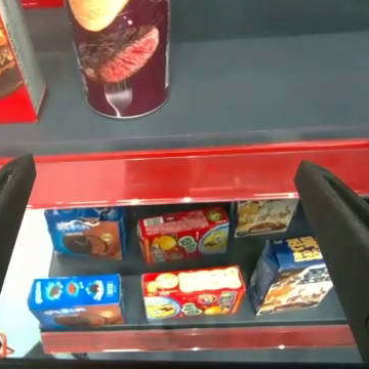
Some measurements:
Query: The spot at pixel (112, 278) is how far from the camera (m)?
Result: About 0.455 m.
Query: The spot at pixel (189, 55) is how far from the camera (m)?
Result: About 0.291 m.
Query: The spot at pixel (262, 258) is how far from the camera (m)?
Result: About 0.459 m.
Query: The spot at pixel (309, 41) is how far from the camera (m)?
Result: About 0.311 m.
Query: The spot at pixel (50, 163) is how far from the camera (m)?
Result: About 0.216 m.
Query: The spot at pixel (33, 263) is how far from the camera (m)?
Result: About 0.539 m.
